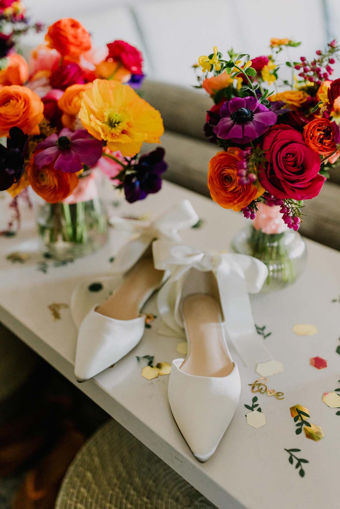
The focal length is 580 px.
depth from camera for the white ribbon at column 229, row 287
approximately 66.6 centimeters

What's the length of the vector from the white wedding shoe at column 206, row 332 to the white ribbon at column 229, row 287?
approximately 5.8 centimeters

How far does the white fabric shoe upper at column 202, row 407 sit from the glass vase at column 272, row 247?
approximately 22.7 centimeters

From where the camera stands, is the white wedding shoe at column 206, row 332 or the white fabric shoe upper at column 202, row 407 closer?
the white fabric shoe upper

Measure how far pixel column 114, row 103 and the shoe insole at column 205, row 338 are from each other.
approximately 27.3 centimeters

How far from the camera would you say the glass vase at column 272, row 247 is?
approximately 69.5 centimeters

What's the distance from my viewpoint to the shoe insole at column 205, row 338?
approximately 64.6 centimeters

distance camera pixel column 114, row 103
approximately 60.9 centimeters

